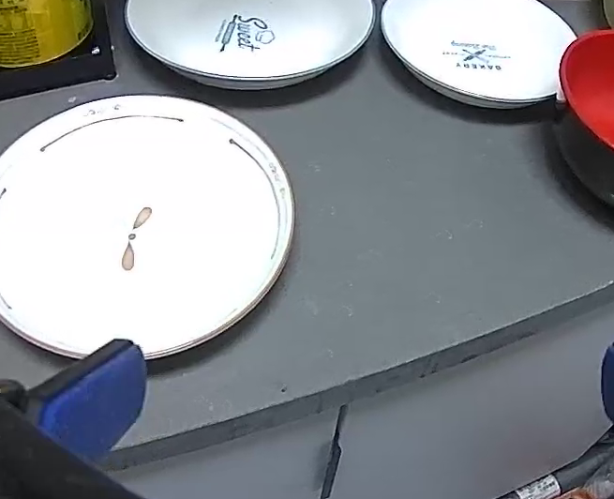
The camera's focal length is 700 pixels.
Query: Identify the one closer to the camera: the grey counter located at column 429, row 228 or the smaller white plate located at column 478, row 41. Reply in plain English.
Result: Looks like the grey counter.
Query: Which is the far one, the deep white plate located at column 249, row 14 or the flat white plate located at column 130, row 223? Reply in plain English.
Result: The deep white plate is the more distant one.
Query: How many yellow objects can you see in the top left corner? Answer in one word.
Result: One
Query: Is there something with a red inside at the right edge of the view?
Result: Yes, there is.
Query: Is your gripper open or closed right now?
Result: It is open.
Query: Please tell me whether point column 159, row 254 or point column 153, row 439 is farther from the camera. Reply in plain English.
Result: Point column 159, row 254 sits farther back.
